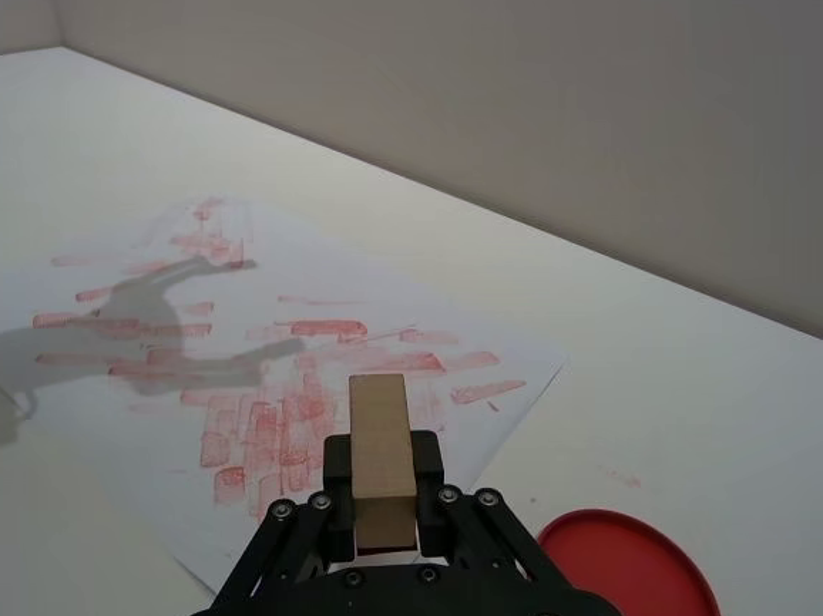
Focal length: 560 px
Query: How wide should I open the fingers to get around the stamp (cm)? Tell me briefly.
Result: Somewhere near 1.7 cm.
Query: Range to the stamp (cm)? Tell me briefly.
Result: I'd estimate 15.5 cm.
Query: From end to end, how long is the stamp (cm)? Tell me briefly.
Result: Best guess, 5.0 cm.
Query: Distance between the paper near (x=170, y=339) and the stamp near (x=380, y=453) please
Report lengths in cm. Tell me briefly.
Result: I get 18.2 cm.
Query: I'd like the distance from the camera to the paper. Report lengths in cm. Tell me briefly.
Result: The paper sits about 29.8 cm away.
